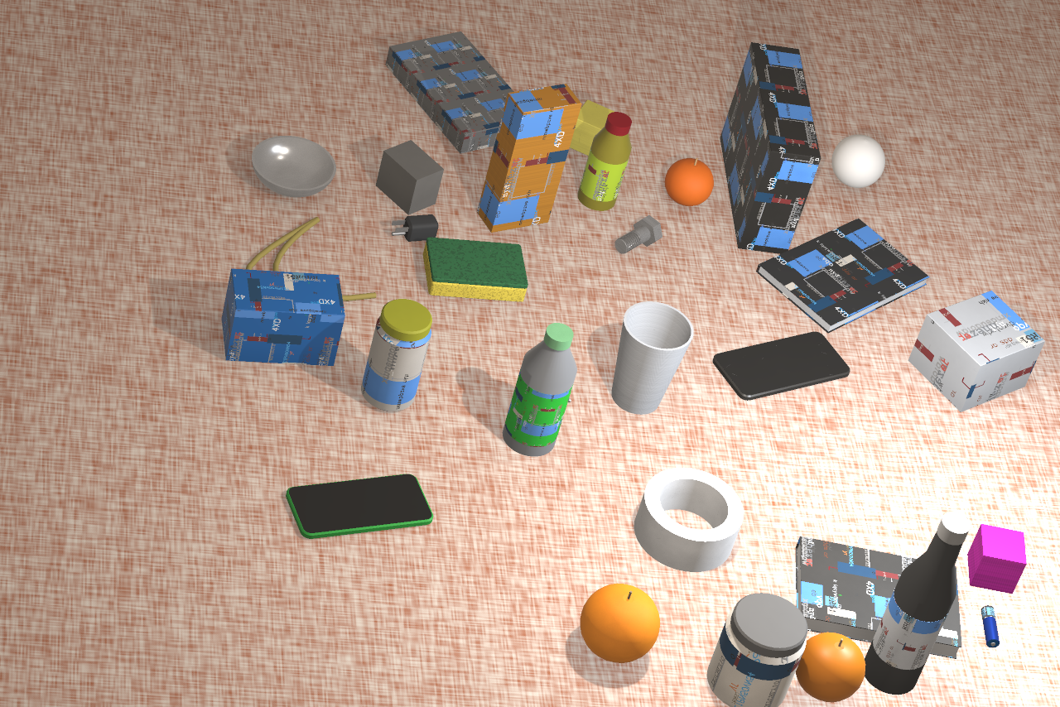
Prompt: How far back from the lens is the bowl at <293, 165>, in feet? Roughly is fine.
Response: 12

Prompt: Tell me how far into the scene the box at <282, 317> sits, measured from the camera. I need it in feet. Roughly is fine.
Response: 11

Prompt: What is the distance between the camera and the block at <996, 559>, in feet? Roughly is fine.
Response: 11

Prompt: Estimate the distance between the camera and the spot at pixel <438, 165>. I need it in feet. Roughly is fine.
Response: 11

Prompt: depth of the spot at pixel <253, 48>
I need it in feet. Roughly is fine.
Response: 12

